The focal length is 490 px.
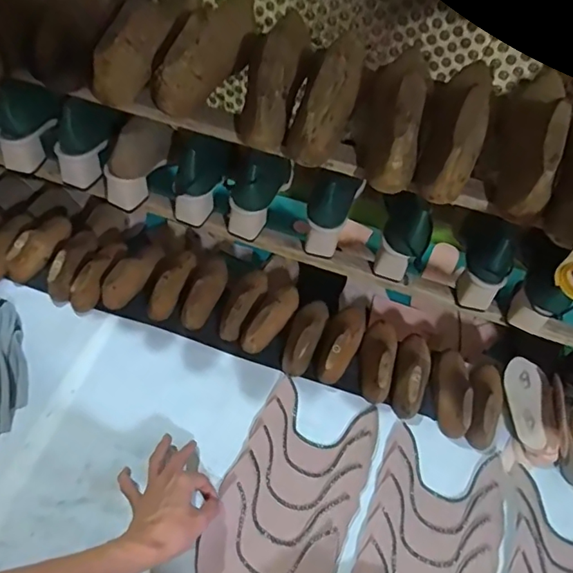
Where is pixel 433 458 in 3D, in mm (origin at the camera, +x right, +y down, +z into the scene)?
(207, 243, 695)

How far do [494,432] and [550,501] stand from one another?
0.356 feet

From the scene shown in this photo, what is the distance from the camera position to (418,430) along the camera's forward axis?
71.7 cm

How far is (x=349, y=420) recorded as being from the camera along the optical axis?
2.354 feet

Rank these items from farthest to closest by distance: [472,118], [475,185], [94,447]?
[94,447], [475,185], [472,118]

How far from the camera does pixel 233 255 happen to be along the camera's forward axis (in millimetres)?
1053

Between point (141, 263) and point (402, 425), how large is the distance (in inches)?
18.67

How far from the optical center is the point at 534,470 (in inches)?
27.20

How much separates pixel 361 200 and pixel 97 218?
57.6cm

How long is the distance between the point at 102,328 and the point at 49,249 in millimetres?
166

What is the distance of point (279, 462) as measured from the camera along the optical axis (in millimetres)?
669

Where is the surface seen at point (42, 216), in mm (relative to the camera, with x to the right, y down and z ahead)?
(-442, -128, 895)

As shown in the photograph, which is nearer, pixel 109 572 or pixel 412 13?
pixel 109 572

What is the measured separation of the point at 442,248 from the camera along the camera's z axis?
1.15m

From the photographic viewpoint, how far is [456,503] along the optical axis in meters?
0.66

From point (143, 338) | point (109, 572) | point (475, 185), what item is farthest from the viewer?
point (143, 338)

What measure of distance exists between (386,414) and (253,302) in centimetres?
26.0

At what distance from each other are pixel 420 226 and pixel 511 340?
1.511 feet

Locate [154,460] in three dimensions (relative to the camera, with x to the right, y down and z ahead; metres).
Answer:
(-0.160, 0.211, 0.599)

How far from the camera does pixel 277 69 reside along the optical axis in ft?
1.82

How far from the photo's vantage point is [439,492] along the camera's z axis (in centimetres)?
66.5

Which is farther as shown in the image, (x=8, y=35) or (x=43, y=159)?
(x=43, y=159)

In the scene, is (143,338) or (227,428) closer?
(227,428)
